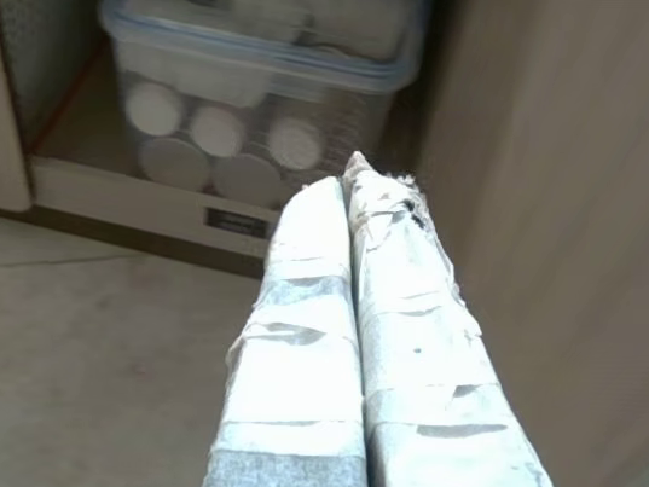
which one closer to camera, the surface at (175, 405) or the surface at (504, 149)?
the surface at (504, 149)

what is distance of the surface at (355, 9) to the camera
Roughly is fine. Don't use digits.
eighty-one centimetres

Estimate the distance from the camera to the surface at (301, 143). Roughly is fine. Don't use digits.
seventy-nine centimetres

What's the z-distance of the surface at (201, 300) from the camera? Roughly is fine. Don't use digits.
eighty-nine centimetres

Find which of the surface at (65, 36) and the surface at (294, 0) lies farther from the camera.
the surface at (65, 36)

